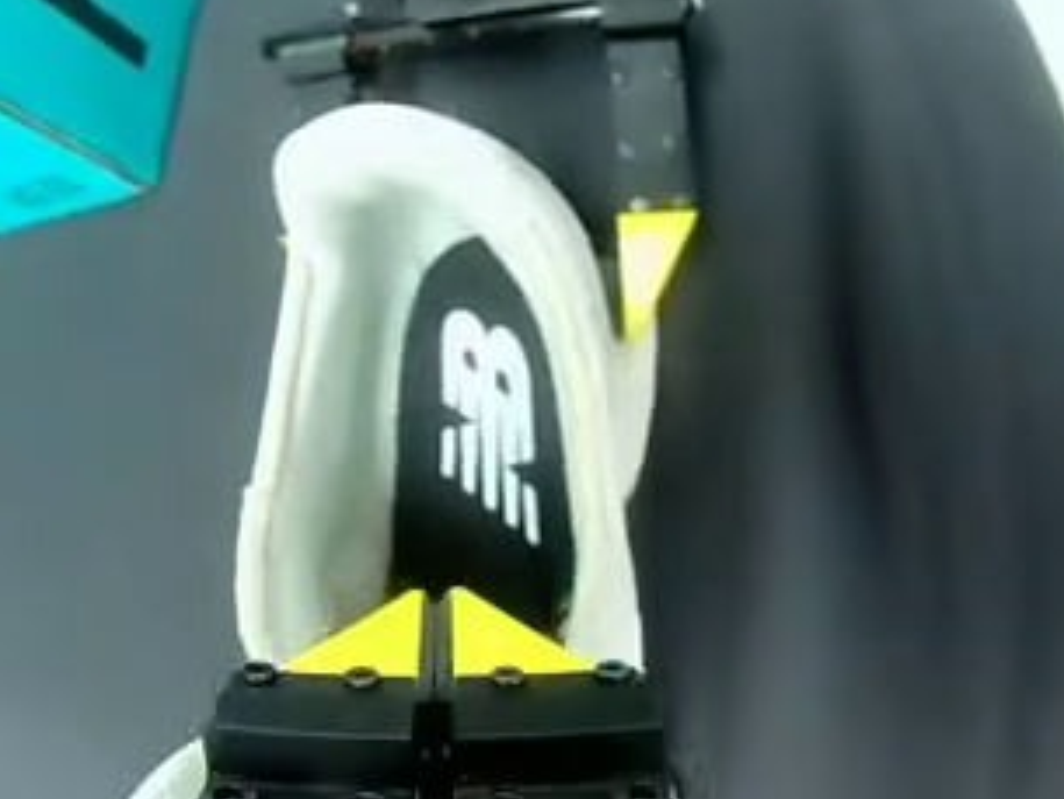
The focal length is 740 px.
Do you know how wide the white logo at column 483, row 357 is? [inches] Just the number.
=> 0.9
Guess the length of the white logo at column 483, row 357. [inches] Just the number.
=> 2.0
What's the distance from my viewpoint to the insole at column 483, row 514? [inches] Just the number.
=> 7.4
